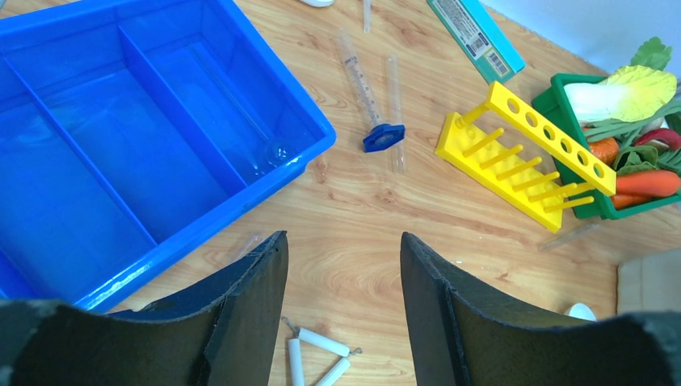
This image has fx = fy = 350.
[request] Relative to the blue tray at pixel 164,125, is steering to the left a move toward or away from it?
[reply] toward
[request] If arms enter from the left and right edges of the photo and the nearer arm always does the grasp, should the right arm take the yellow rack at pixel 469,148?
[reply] yes
